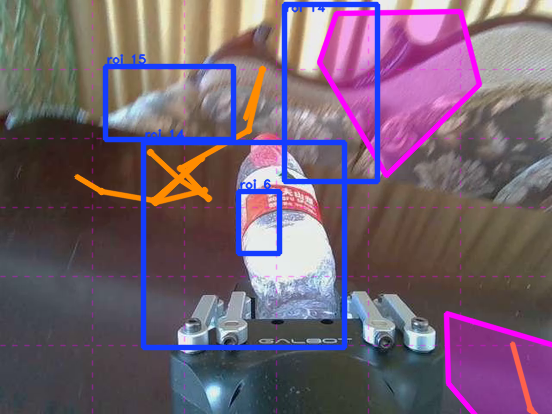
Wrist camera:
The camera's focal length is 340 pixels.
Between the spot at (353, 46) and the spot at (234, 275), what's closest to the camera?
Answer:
The spot at (234, 275).
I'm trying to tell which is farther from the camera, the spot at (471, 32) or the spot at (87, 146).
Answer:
The spot at (471, 32).
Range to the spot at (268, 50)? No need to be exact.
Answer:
151 cm.
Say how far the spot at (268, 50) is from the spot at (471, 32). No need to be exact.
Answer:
83 cm.
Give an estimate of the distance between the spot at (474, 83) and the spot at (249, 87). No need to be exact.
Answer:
90 cm.
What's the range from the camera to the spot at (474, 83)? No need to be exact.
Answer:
134 cm.
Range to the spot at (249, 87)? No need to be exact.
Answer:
138 cm.
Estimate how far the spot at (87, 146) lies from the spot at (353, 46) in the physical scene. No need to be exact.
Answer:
183 cm.
